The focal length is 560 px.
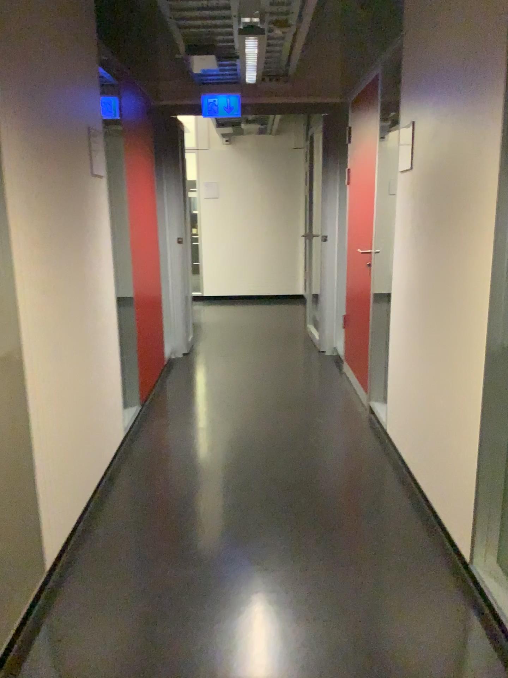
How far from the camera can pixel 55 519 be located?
2.09m

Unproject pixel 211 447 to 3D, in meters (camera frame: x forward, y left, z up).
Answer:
(3.22, 0.24, -0.66)

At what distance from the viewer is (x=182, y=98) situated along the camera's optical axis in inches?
186

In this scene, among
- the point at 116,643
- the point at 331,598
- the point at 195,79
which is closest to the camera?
the point at 116,643

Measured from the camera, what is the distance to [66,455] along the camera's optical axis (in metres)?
2.22

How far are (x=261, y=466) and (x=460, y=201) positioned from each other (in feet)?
5.52

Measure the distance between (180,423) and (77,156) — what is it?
1812 millimetres

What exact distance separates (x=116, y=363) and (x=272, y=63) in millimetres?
2335

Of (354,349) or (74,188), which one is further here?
(354,349)

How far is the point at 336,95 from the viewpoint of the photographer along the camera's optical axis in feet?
15.3

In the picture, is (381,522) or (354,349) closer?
(381,522)

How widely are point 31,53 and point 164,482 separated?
1.94m

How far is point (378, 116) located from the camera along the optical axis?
339 centimetres

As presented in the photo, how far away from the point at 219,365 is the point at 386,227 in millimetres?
2069

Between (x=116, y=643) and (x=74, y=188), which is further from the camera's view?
(x=74, y=188)

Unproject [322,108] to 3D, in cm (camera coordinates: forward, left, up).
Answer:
(489, -61, 194)

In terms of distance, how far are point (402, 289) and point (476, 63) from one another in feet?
4.00

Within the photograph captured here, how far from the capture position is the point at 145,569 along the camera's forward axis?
2119mm

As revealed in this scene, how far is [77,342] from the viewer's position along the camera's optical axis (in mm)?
2406

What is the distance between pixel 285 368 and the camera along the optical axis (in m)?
4.83

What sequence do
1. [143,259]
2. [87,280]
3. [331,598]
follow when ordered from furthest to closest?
[143,259], [87,280], [331,598]

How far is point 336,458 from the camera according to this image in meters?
3.04

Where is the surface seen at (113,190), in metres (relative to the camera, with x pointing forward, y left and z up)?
(3.20, 0.79, 0.80)
